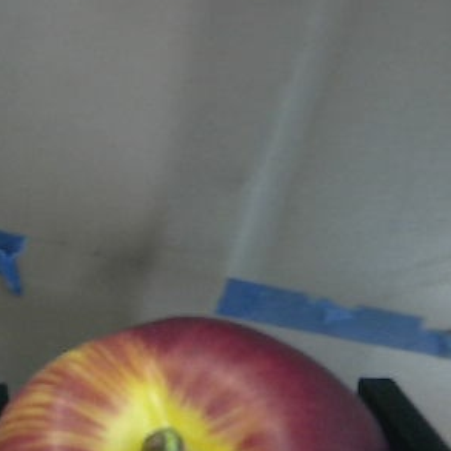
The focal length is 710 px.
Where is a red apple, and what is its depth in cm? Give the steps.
Location: (182, 416)
Edge pixels: (2, 417), (371, 417)
Span in the image = 371 − 2 = 369 px
True span ≈ 6.7 cm
Depth = focal length × true span ÷ span in the image = 710 × 6.7 ÷ 369 = 12.9 cm
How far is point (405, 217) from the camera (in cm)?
18.3
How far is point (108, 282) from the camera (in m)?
0.169
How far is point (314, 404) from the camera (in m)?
0.127
